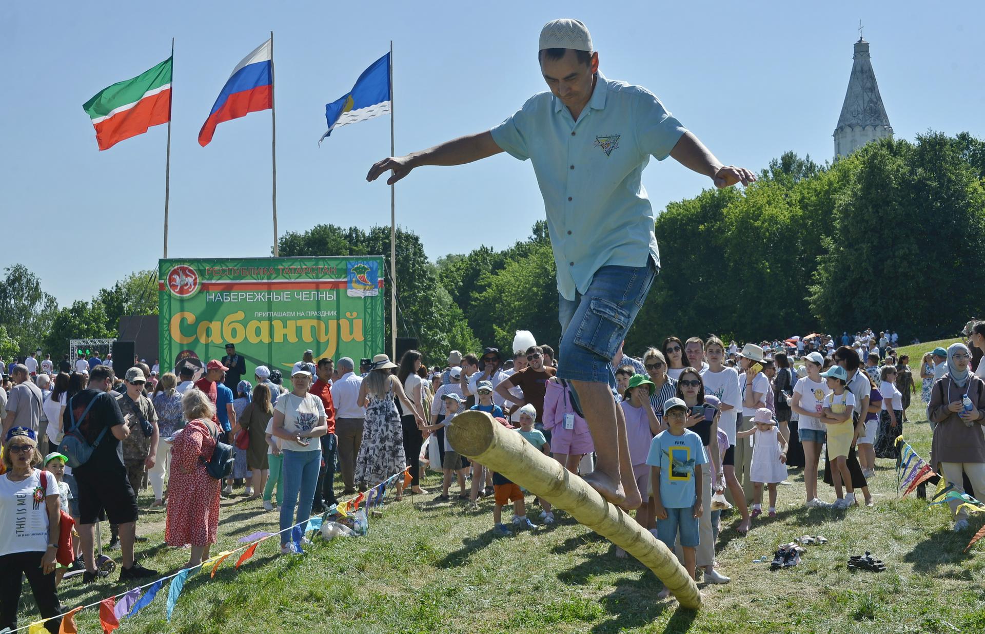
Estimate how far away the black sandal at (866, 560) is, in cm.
883.6
